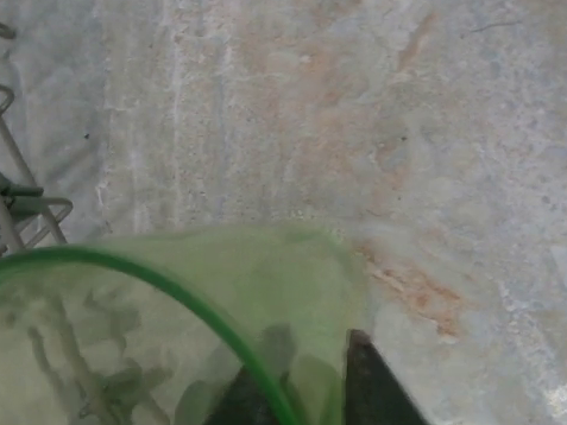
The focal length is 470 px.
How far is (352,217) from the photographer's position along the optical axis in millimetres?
208

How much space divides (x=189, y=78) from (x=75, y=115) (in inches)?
3.04

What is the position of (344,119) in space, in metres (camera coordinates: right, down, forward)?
(0.028, -0.043, 0.210)

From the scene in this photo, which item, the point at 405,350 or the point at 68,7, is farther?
the point at 68,7

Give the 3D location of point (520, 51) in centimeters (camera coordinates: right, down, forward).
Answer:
(9.7, -6.6, 18.3)

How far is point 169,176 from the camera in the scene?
0.800ft

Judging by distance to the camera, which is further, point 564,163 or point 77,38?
point 77,38

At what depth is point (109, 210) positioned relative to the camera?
25.7 cm

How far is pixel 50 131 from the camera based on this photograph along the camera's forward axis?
0.902 ft

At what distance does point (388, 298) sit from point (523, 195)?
0.070m

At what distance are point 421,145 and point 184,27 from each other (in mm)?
139

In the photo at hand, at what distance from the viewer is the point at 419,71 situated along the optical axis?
198mm

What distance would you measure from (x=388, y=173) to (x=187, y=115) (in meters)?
0.108

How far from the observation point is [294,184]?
21.8cm

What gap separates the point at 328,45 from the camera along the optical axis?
0.700 feet

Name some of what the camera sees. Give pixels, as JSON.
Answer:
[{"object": "tumbler", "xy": [96, 353]}]

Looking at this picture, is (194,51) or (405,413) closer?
(405,413)

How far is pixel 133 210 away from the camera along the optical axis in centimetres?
25.1
